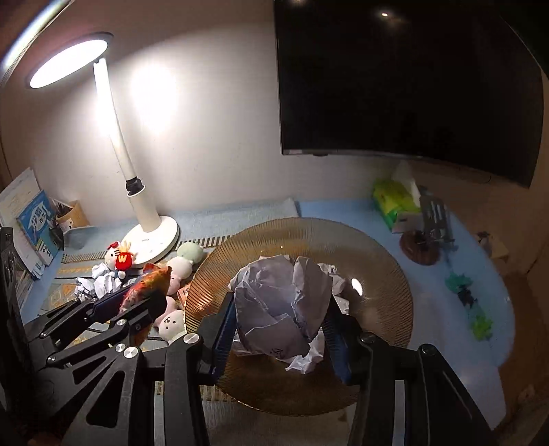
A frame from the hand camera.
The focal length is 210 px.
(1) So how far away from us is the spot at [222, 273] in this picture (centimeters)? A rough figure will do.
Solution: 29 cm
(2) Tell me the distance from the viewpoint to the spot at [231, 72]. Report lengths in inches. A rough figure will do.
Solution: 11 in
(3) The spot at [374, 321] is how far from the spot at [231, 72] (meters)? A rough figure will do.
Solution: 0.45 m
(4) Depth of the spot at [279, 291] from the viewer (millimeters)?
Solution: 96 mm
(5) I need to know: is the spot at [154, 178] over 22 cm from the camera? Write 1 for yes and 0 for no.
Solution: 1
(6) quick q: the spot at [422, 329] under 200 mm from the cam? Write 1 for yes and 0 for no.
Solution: 0
